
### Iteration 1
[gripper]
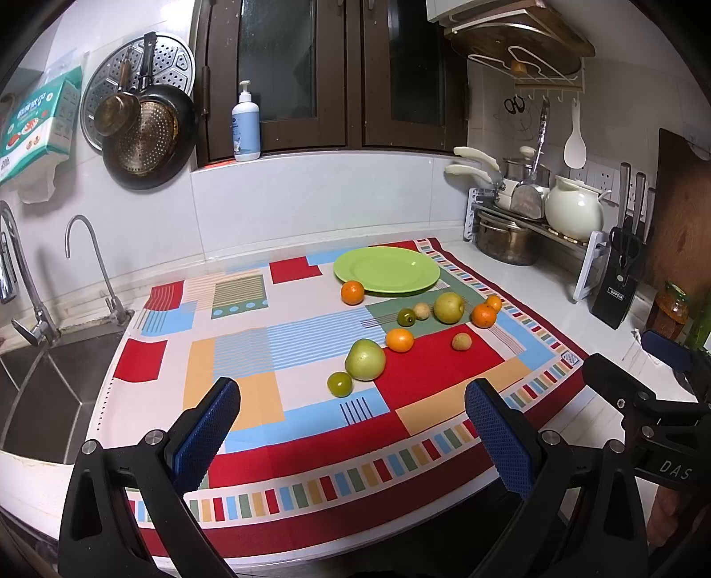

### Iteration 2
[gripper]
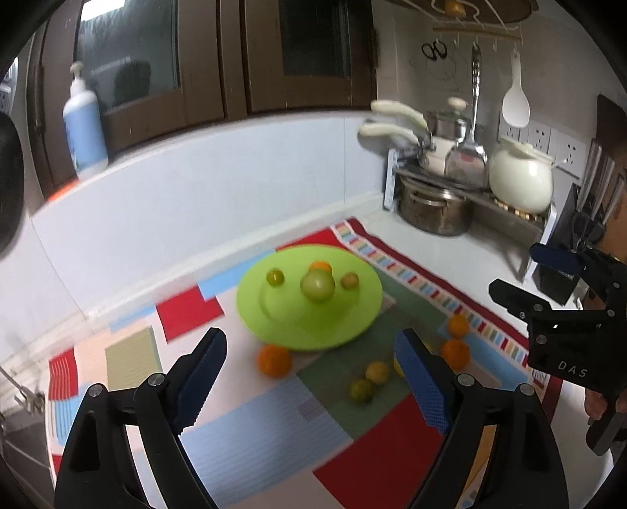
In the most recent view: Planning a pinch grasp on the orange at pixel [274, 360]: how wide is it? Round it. 4 cm
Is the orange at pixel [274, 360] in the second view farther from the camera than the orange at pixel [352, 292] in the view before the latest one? no
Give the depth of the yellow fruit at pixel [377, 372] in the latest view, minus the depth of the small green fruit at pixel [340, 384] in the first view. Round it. -5 cm
